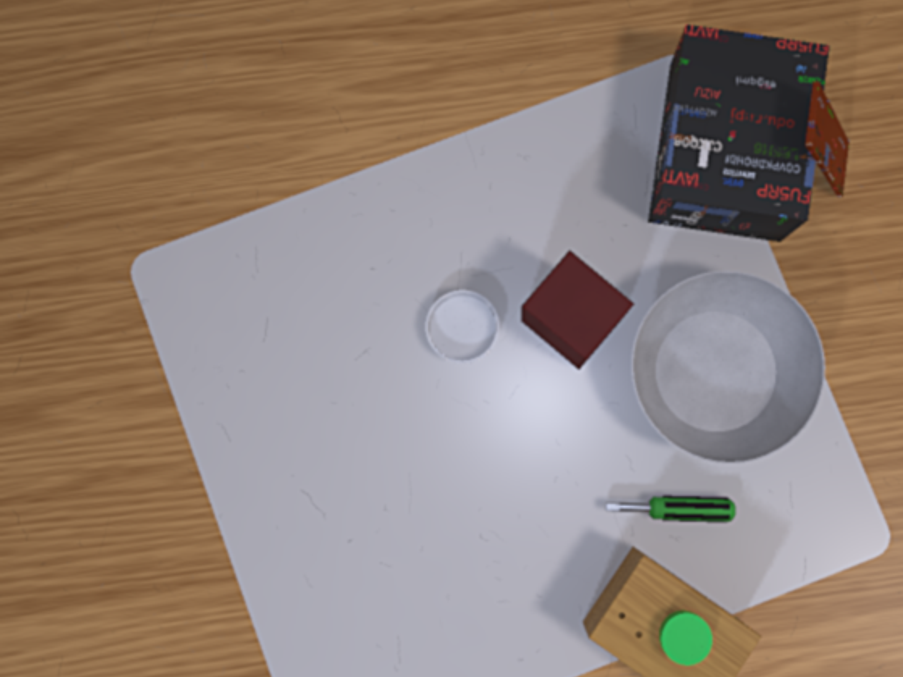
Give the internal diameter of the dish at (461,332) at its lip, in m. 0.052 meters.
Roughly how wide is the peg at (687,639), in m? 0.034 meters.
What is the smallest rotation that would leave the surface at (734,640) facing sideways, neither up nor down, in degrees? 90 deg.
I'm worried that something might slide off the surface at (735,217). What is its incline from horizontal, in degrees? 89 deg.
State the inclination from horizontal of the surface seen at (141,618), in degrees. 0 deg.
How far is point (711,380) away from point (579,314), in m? 0.131 meters.
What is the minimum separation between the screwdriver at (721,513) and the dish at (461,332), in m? 0.141 meters.
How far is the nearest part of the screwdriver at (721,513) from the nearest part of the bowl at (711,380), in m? 0.037 meters.
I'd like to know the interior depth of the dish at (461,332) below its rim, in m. 0.011 meters.
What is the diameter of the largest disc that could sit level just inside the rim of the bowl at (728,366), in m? 0.135 meters.
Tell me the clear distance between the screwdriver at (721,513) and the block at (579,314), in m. 0.100 meters.
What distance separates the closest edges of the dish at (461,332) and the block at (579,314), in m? 0.017 meters.
